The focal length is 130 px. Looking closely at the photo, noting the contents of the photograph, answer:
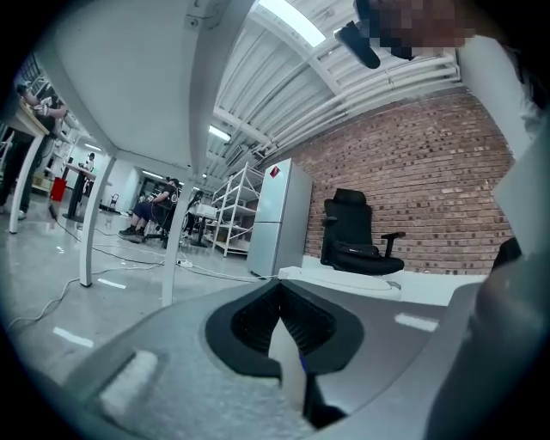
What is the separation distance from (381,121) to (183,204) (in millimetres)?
2312

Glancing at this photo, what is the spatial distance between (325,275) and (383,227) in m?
1.204

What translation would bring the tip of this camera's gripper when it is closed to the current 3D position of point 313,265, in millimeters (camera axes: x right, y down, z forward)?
(437, 563, 1431)

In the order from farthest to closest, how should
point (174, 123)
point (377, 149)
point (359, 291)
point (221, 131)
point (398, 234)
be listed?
1. point (221, 131)
2. point (377, 149)
3. point (398, 234)
4. point (174, 123)
5. point (359, 291)

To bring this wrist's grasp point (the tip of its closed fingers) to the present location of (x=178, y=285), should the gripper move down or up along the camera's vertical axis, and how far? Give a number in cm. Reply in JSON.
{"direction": "down", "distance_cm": 45.1}

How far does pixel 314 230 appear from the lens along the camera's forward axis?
1691 mm

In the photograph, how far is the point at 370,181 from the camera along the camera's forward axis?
126.9 cm

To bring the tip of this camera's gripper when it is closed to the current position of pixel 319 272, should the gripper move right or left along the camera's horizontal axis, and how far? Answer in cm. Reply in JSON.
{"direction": "right", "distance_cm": 10.5}

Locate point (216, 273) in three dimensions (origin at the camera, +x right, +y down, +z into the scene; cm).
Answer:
(-64.8, 60.9, 123.1)

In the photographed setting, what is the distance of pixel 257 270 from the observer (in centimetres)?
143.1

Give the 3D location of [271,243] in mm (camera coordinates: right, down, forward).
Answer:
(-61, 297, 1374)

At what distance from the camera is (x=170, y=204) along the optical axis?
169.9 centimetres

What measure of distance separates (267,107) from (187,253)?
2944 mm

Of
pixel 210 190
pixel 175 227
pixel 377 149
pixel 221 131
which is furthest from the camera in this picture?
pixel 210 190

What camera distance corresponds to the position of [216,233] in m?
2.954

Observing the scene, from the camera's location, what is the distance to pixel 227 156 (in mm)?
3905

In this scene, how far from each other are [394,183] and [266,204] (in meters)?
1.476

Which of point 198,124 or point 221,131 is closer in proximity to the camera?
point 198,124

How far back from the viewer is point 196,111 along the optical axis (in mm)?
214

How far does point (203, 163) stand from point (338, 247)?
1.012 m

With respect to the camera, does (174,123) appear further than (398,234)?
No

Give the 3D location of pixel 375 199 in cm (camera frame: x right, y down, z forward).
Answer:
(104.6, -17.3, 119.1)

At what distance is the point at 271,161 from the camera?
3229 millimetres

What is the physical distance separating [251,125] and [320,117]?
5.327ft

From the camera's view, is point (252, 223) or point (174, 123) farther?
point (252, 223)

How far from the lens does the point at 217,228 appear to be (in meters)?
2.954

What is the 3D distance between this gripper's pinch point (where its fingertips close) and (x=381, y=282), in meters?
0.320
